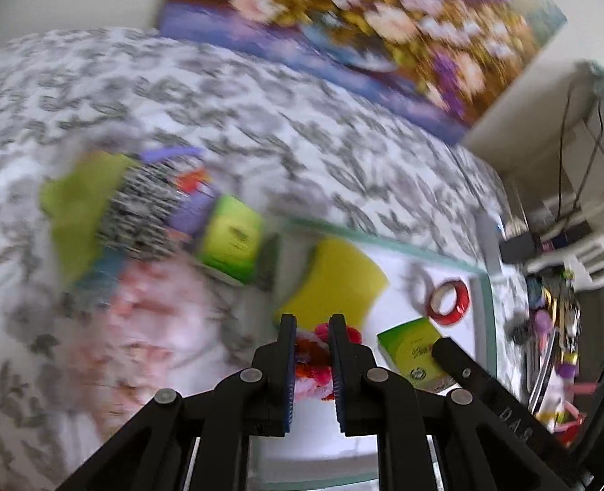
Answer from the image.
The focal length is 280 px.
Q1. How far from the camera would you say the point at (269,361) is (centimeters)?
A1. 8.8cm

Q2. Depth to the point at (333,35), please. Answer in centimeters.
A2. 33.2cm

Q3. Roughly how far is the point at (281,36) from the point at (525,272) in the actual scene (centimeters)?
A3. 63.1cm

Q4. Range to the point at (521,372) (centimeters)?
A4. 32.8cm

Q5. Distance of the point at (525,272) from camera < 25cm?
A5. no

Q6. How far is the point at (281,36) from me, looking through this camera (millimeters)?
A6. 340mm

